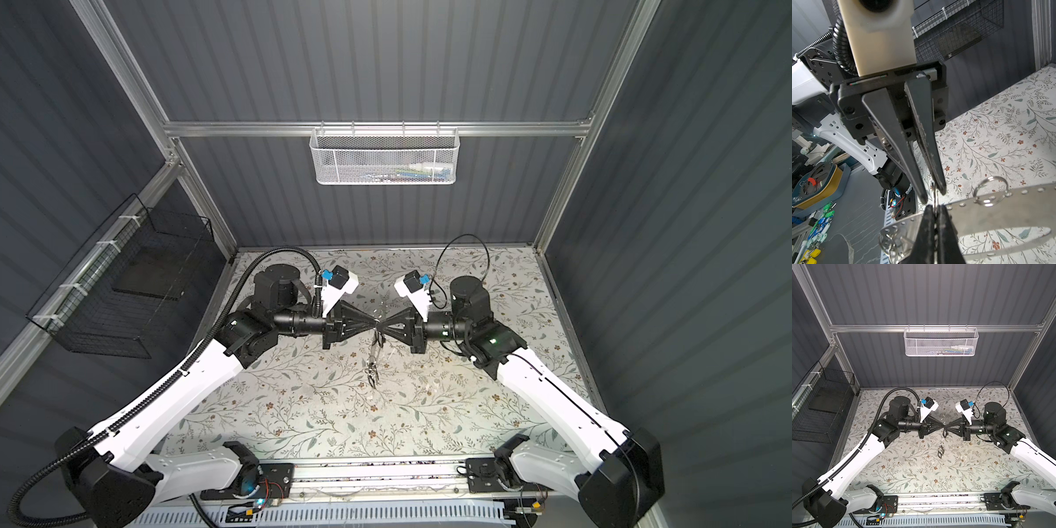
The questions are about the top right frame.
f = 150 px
From where this photo was taken, how far away is the spot at pixel (1049, 118)?
~438 millimetres
What depth does the camera see the spot at pixel (825, 108) at?
~414 millimetres
which one is more distant the spot at pixel (930, 134) or the spot at pixel (908, 60)
The spot at pixel (908, 60)
Which is nearer to the camera, would you say: the spot at pixel (1038, 40) or the spot at pixel (841, 31)?
The spot at pixel (841, 31)
Find the distance between the spot at pixel (930, 134) and the spot at pixel (1038, 40).
~825 millimetres
Please determine how far apart the spot at pixel (825, 108) and the spot at pixel (845, 46) are.
~344 millimetres
depth of the spot at pixel (845, 46)
~129 millimetres
